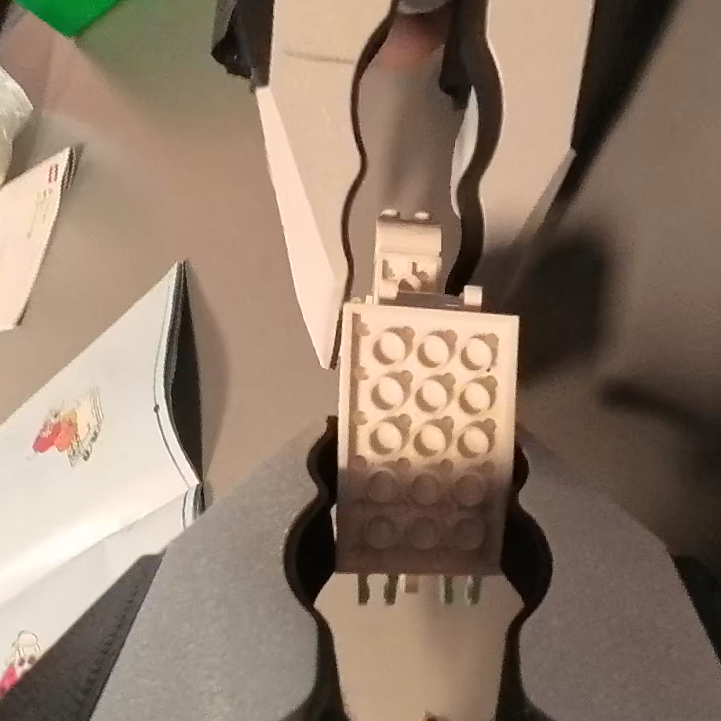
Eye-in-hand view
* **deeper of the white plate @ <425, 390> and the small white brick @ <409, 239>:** The small white brick
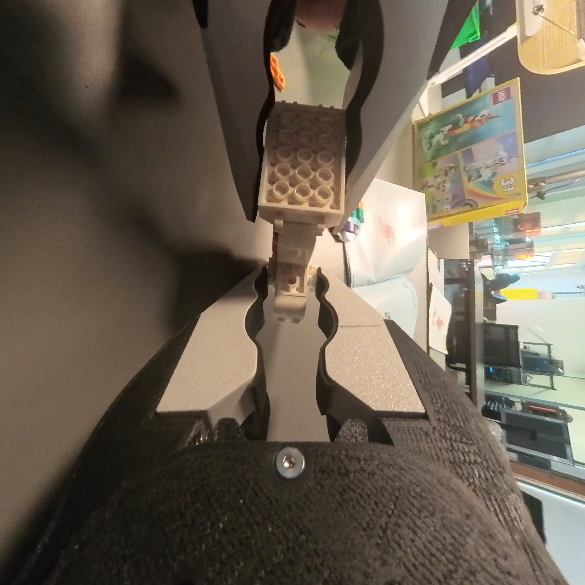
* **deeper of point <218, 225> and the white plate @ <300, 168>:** Point <218, 225>
